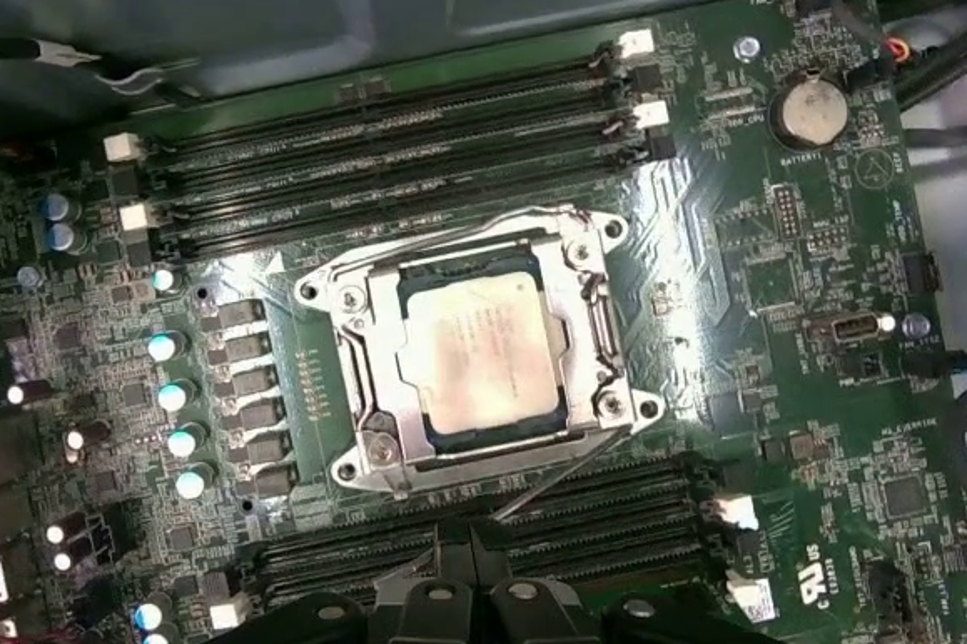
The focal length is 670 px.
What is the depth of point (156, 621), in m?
0.193
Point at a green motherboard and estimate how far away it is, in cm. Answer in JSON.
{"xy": [772, 277], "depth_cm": 20.4}
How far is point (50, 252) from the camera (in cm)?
20.0
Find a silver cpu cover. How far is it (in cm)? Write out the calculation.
Position in the image: (496, 356)
Opposite edges: (345, 377), (613, 321)
Size in the image = √((613 - 345)² + (377 - 321)²) = 274 px
Physical size ≈ 8.2 cm
Depth = focal length × physical size / size in the image = 670 × 8.2 / 274 = 20.1 cm
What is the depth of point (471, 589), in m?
0.118
